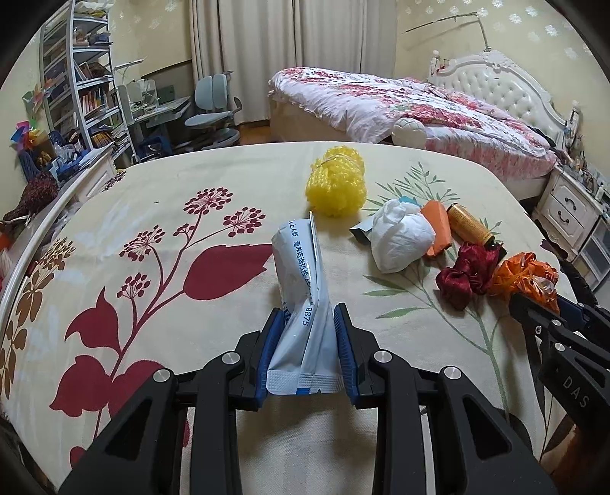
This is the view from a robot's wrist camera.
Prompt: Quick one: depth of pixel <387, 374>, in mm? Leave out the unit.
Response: 67

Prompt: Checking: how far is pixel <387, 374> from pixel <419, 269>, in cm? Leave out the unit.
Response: 11.9

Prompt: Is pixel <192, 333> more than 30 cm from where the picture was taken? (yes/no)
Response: no

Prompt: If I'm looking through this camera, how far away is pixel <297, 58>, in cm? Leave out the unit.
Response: 196.8

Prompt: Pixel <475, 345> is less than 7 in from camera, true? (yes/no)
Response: yes

